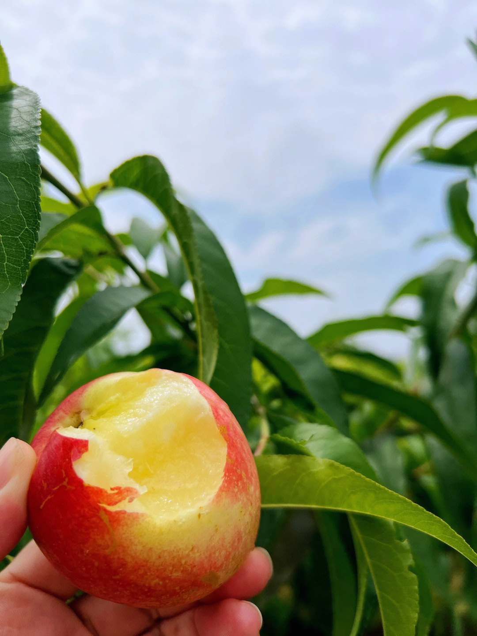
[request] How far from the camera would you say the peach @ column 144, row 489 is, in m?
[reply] 0.207
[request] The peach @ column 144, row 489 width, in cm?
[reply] 6.4
